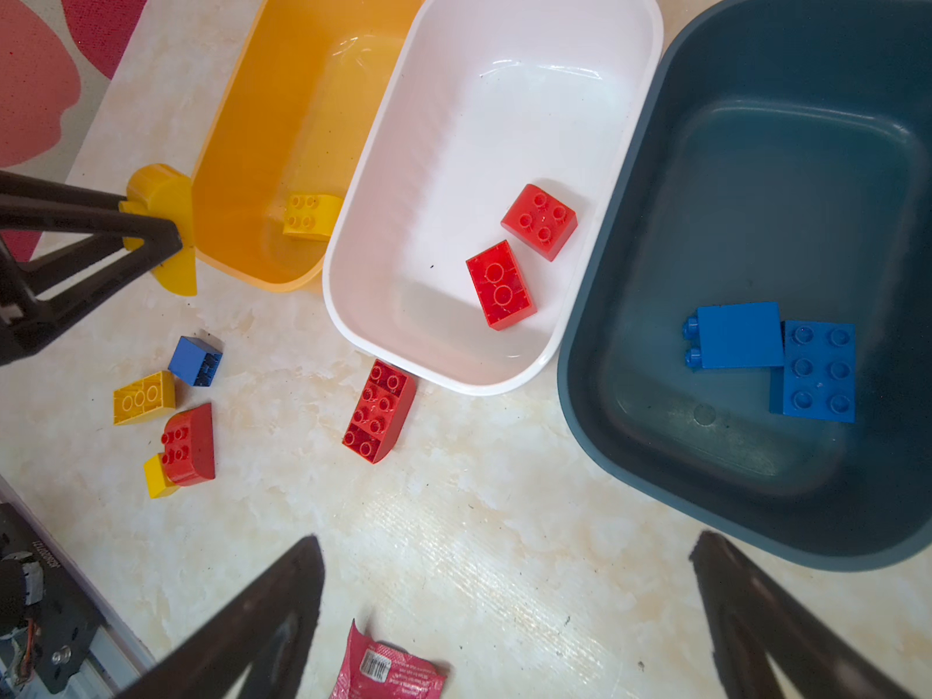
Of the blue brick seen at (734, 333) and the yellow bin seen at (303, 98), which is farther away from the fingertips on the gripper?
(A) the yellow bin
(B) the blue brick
(A) the yellow bin
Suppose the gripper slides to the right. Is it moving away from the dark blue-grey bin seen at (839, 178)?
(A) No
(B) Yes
(A) No
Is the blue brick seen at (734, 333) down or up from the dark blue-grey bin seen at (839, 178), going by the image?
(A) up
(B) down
(B) down
